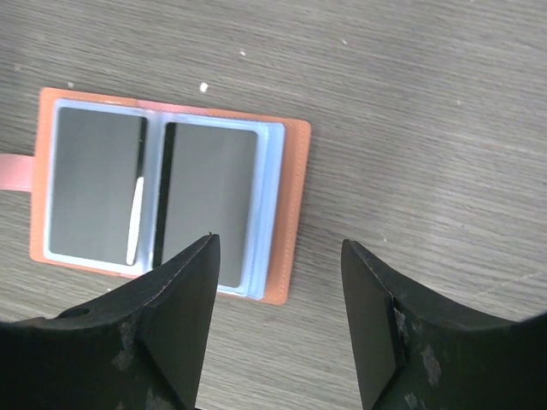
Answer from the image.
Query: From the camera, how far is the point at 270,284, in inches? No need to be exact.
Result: 8
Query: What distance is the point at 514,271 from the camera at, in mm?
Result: 201
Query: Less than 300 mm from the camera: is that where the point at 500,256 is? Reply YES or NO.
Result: YES.
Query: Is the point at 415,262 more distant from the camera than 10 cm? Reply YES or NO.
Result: YES.
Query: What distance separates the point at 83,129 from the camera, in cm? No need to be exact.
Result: 22
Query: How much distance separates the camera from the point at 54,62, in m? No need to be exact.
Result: 0.22
